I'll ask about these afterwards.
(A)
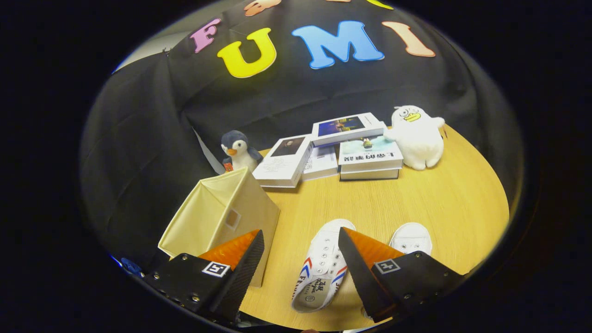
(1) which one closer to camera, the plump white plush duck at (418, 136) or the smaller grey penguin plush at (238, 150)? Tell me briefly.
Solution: Looks like the plump white plush duck.
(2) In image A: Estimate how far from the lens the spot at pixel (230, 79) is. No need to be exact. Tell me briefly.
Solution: The depth is 63 cm.
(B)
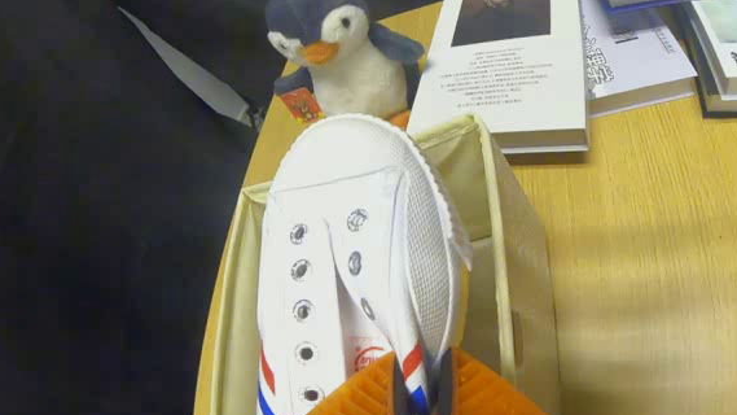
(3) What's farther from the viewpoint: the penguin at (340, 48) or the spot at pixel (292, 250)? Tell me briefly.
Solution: I'd go with the penguin at (340, 48).
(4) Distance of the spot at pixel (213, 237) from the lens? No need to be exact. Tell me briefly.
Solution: The depth is 98 cm.
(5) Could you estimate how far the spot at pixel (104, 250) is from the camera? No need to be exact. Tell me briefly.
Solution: The camera is 75 cm from the spot at pixel (104, 250).
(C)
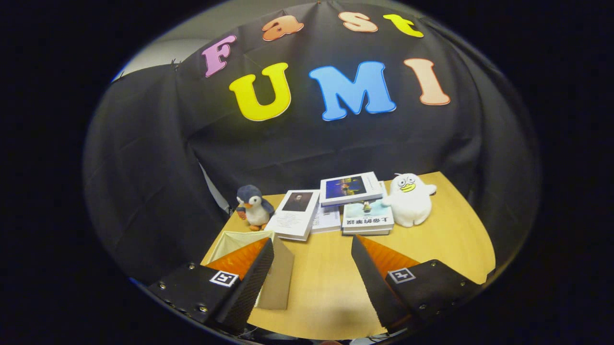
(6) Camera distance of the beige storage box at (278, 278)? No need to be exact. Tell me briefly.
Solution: 34 cm, roughly.
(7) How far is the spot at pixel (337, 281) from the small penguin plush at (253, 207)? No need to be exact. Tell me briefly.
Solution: Approximately 45 cm.
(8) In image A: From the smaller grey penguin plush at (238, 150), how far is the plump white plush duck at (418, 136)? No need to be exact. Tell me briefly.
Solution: I'd say 57 cm.
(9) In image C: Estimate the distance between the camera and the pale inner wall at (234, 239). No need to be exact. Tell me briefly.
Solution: About 44 cm from the camera.
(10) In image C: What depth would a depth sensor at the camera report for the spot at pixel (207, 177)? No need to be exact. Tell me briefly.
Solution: Its depth is about 104 cm.
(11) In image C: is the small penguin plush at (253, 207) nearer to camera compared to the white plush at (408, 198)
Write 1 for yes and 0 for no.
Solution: 0
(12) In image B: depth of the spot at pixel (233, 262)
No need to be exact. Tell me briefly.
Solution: That's 30 cm.
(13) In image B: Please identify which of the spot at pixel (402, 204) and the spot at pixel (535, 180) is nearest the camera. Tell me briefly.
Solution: I'd say the spot at pixel (402, 204).
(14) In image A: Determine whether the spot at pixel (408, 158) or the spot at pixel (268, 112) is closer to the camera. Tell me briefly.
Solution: That would be the spot at pixel (408, 158).
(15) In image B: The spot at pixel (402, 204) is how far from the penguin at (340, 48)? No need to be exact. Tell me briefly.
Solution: Estimated: 30 cm.
